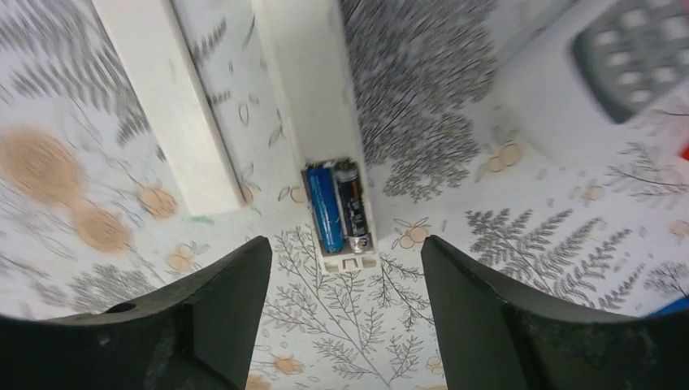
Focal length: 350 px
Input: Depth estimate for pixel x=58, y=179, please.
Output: about 0.174 m
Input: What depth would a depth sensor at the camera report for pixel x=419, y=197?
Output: about 0.178 m
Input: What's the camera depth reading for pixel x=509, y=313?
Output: about 0.069 m
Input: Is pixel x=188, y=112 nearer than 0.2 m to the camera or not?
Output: yep
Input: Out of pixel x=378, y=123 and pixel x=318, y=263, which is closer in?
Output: pixel x=378, y=123
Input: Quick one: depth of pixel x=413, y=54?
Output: about 0.146 m
